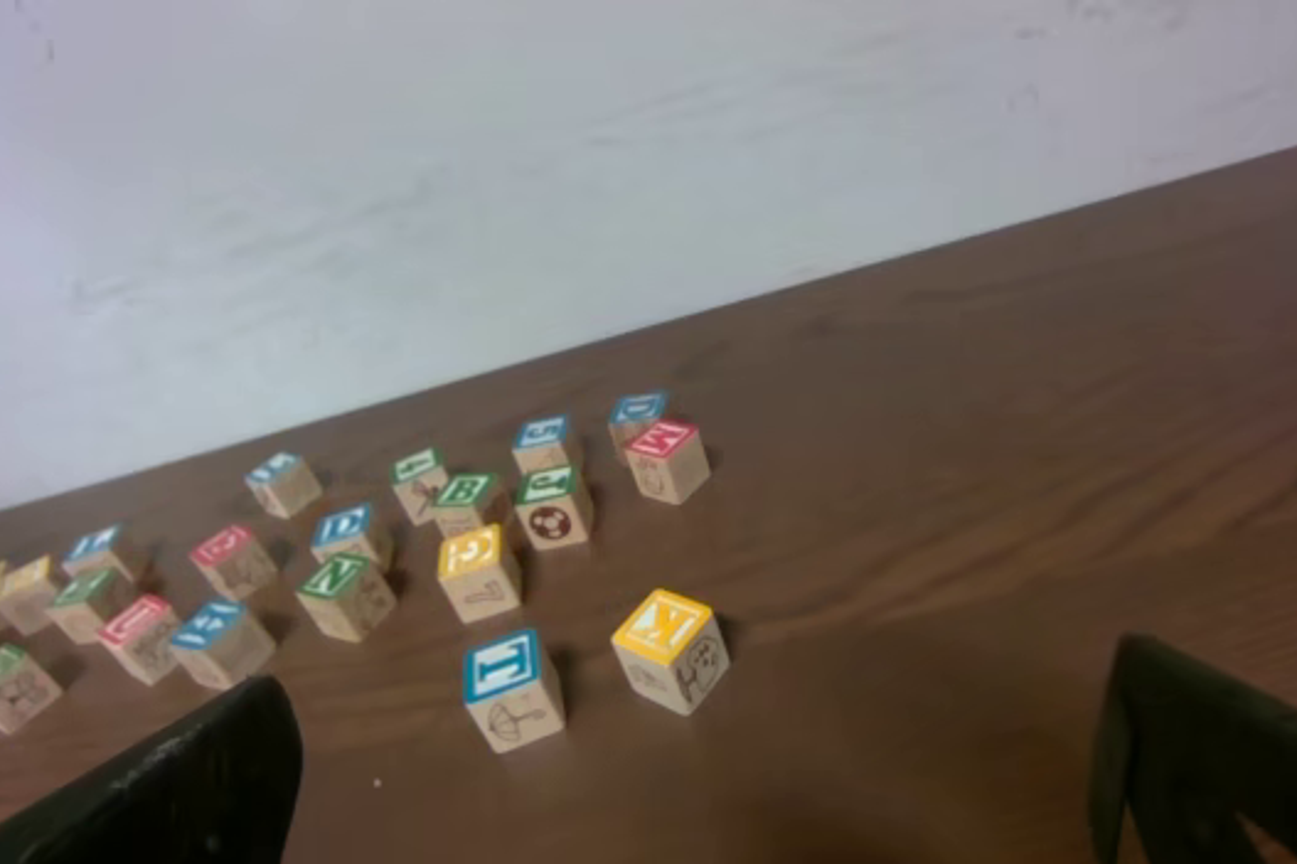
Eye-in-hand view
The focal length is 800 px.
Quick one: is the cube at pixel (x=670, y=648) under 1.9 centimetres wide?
no
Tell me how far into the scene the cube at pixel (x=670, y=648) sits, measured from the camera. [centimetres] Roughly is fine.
29 centimetres
